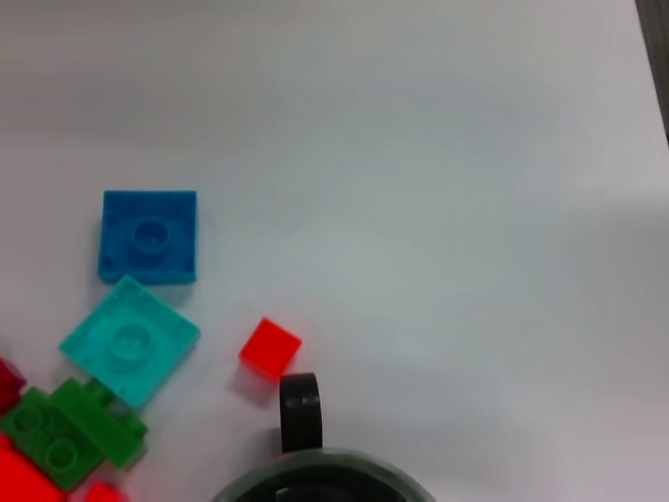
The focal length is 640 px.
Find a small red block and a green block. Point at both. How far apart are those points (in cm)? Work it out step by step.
Small red block: pixel (268, 352), depth ≈ 21.1 cm
Green block: pixel (117, 436), depth ≈ 19.2 cm
Gap across the image ≈ 4.8 cm
Depth gap = 21.1 − 19.2 = 1.9 cm
Total distance = √(gap across the image² + depth gap²) = √(4.8² + 1.9²) = 5.2 cm
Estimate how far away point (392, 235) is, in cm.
24.2
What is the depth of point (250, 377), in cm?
21.9
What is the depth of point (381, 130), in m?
0.258
